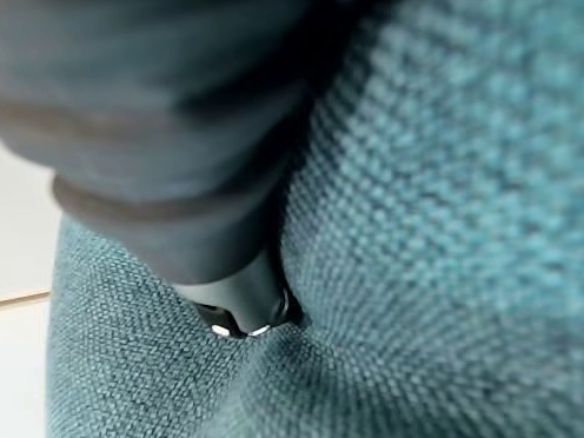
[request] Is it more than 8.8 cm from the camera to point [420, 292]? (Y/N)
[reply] N
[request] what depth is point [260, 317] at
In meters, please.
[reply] 0.090 m
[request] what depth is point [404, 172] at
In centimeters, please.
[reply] 6.1 cm
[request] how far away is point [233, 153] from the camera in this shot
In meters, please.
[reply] 0.064 m
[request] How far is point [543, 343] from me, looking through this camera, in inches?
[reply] 2.1 in
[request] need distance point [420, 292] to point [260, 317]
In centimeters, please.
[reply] 4.2 cm
